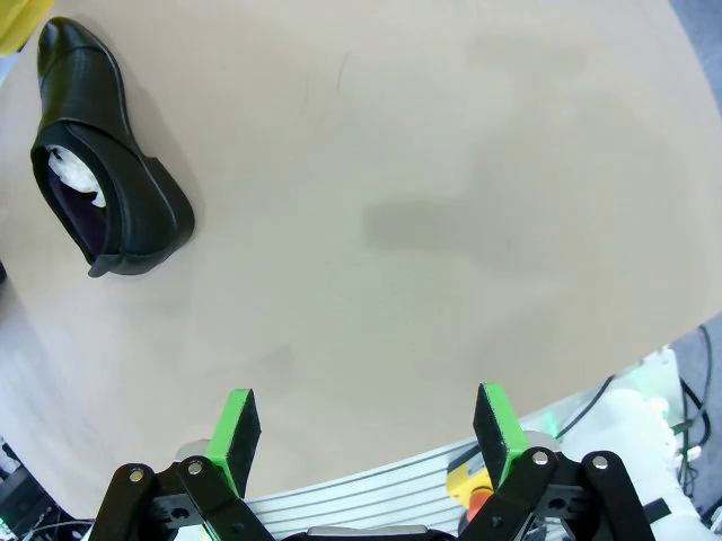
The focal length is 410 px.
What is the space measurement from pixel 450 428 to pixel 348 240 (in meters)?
0.19

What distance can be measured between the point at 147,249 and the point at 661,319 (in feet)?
1.32

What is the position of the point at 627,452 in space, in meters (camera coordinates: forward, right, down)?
(0.356, 0.294, 0.193)

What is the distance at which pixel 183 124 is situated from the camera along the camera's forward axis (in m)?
0.29

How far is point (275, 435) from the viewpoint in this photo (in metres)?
0.38

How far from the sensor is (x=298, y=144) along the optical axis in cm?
28.1

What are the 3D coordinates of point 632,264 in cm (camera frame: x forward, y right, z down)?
(26.5, 20.6, -1.0)

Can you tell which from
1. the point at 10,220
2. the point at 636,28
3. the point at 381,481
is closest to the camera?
the point at 636,28

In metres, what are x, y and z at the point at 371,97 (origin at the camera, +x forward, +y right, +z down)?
(0.261, 0.006, -0.123)

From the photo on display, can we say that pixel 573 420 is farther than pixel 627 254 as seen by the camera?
Yes

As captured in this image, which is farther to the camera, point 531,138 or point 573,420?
point 573,420

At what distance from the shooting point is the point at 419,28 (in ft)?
0.78

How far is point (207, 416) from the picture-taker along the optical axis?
39.3cm

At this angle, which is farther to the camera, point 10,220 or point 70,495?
point 70,495

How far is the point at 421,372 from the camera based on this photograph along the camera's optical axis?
1.076 ft

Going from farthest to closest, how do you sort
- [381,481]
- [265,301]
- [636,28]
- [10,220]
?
[381,481] → [10,220] → [265,301] → [636,28]

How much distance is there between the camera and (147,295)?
353 millimetres

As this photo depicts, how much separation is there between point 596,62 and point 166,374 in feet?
1.54

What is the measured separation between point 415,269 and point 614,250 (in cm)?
15.3

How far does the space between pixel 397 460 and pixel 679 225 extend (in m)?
0.33

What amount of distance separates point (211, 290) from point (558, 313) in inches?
11.23

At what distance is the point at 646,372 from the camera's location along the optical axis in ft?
1.36

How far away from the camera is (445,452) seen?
52.7 cm
